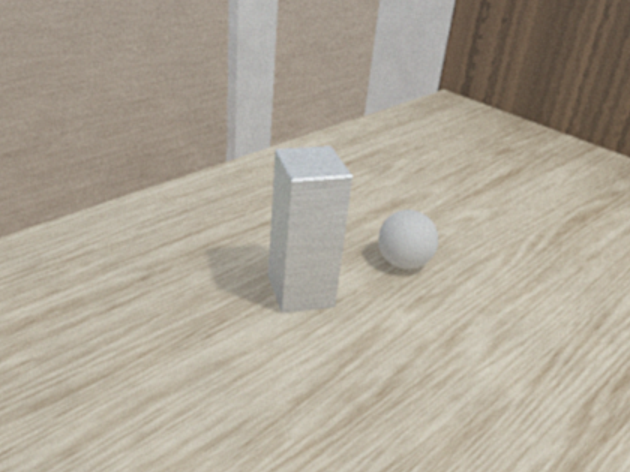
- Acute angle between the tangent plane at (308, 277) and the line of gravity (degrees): 0
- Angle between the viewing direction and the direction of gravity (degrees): 57
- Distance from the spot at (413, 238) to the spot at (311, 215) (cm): 12.8
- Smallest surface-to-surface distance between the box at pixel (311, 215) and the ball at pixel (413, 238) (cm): 5.9
